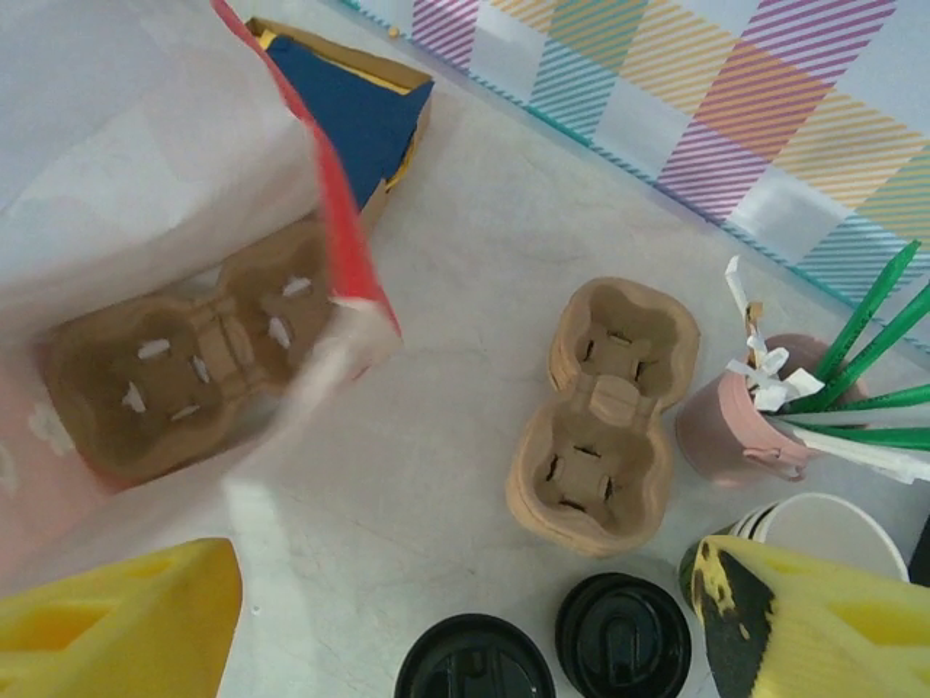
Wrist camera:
1. The brown cup carrier @ (589, 483): left or right of the hand?
Options: right | left
right
2. How big a vertical shift, in the tool frame, aims the gripper at the lid @ (472, 655)?
Options: up by 21.0 cm | down by 21.0 cm
down by 21.0 cm
3. What advance is still needed to bring the fingertips level with the lid @ (472, 655)?
Options: 13.5 cm | 24.5 cm
13.5 cm
4. How far is the brown cup carrier @ (589, 483) beyond where the jaws currently end, along the gripper axis?
Options: 11.5 cm | 28.1 cm | 18.0 cm | 43.8 cm
28.1 cm
